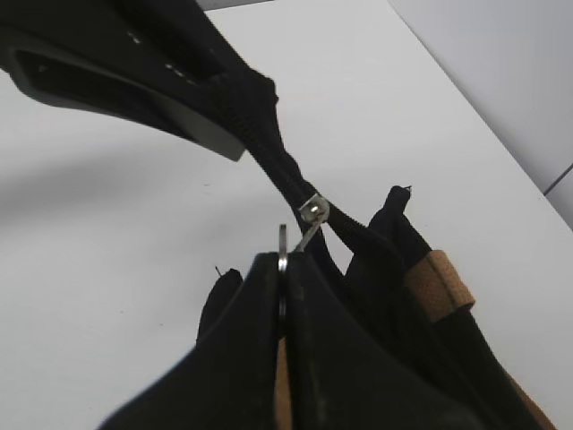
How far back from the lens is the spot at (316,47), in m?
0.541 meters
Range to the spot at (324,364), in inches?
2.8 inches
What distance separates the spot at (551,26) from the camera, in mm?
409 millimeters
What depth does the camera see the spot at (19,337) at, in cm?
34.2 centimeters
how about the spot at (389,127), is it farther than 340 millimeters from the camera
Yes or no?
Yes
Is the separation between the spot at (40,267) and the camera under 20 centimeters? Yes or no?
No
